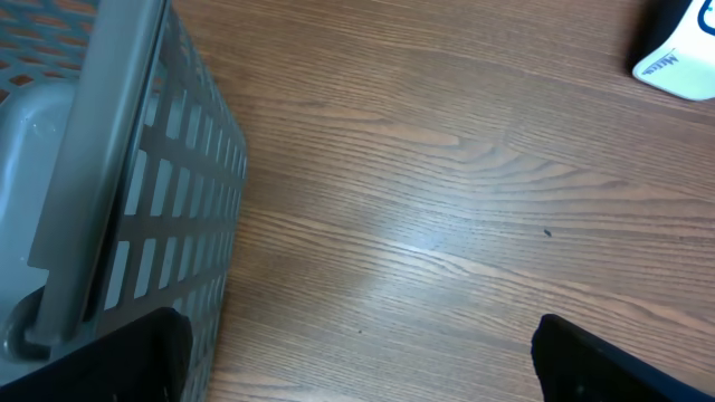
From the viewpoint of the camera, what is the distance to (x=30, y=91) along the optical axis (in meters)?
0.34

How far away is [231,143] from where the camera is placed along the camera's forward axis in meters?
0.28

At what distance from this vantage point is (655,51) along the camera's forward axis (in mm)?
352

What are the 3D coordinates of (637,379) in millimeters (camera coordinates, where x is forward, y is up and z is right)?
(62, -31, 48)

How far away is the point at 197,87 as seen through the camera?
0.608 ft

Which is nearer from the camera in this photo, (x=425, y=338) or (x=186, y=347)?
(x=186, y=347)

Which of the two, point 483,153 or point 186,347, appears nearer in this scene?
point 186,347

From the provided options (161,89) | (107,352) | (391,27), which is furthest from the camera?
(391,27)

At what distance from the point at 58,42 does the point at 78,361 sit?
0.32 m

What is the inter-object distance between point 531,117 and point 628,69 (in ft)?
0.41

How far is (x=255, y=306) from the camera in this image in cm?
36.6

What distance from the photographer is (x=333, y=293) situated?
368mm

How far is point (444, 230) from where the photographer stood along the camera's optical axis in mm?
375

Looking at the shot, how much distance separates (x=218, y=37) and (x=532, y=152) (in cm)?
35.7

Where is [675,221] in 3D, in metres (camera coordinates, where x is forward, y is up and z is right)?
(0.380, -0.020, 0.335)

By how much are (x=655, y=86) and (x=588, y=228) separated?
0.568 ft

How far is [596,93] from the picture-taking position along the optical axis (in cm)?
39.0

